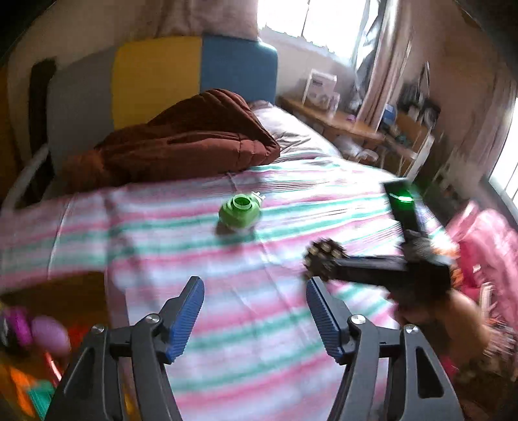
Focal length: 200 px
Prompt: Of the two, the striped cloth at x=254, y=360 and the brown quilt at x=209, y=133, which is closest to the camera?
Response: the striped cloth

Prompt: how far away is the green cup-like toy at x=240, y=212 from the camera in this shot
(Unit: inches) Round it.
Response: 11 in

Prompt: is the green cup-like toy at x=240, y=212 thinner than 1.4 in across
(Y/N)
Response: N

